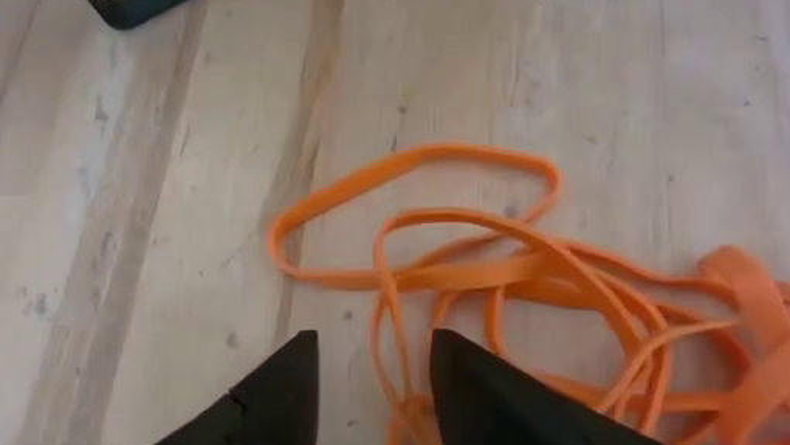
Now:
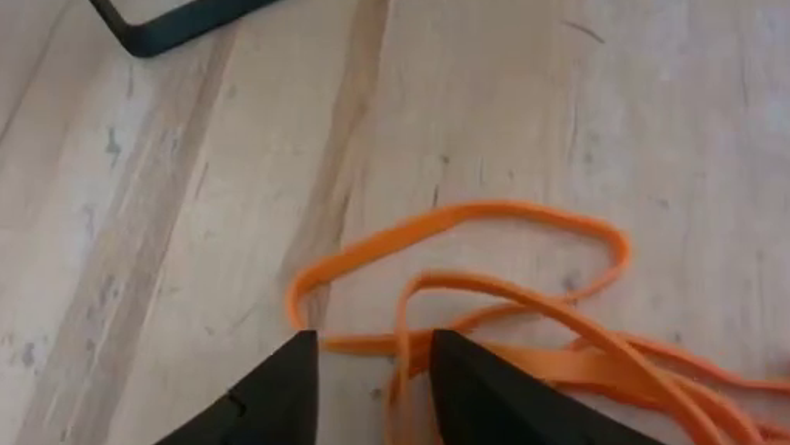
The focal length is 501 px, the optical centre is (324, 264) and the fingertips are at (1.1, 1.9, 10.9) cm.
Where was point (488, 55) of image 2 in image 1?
[439, 13]
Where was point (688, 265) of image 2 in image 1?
[611, 191]
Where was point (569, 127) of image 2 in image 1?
[510, 77]
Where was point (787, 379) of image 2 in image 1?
[693, 274]
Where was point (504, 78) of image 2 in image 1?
[453, 34]
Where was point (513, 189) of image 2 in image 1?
[462, 134]
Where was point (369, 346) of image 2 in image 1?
[346, 277]
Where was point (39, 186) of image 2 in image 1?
[36, 154]
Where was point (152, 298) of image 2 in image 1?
[148, 248]
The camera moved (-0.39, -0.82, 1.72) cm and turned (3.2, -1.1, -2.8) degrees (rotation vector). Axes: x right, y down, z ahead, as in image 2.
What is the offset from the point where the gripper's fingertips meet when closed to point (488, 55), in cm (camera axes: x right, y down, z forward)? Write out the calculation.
Match in image 1: (439, 13)
Lens distortion: small
Without the rotation = (439, 13) rotated by (-3.2, 1.1, 2.8) degrees = (457, 52)
Disparity in x = 457 - 488 = -31 px
Pixels from centre = 457 - 324 = 133 px
Depth = (focal length * move right - pixels from centre * move ahead) / disparity = (501 * (-0.39) - 133 * 1.72) / (-31) = (-195.39 - 228.76) / (-31) = -424.15 / (-31) = 13.7 cm
Right of the camera = (x - centre x) * depth / focal length = (488 - 324) * 13.7 / 501 = 4.5 cm
Down from the camera = (y - centre y) * depth / focal length = (55 - 264) * 13.7 / 501 = -5.7 cm
From the fingertips = (right, down, depth) - fingertips = (4.5, -5.7, 13.7) - (1.1, 1.9, 10.9) = (3.4, -7.6, 2.8) cm
Between the fingers? no
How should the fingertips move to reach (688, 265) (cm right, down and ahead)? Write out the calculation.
Match in image 1: (611, 191)
Lens distortion: small
Without the rotation = (611, 191) rotated by (-3.2, 1.1, 2.8) degrees = (625, 233)
Disparity in x = 625 - 688 = -63 px
Pixels from centre = 625 - 324 = 301 px
Depth = (focal length * move right - pixels from centre * move ahead) / disparity = (501 * (-0.39) - 301 * 1.72) / (-63) = (-195.39 - 517.72) / (-63) = -713.11 / (-63) = 11.3 cm
Right of the camera = (x - centre x) * depth / focal length = (688 - 324) * 11.3 / 501 = 8.2 cm
Down from the camera = (y - centre y) * depth / focal length = (265 - 264) * 11.3 / 501 = 0.0 cm
From the fingertips = (right, down, depth) - fingertips = (8.2, 0.0, 11.3) - (1.1, 1.9, 10.9) = (7.1, -1.9, 0.4) cm
Between the fingers? no
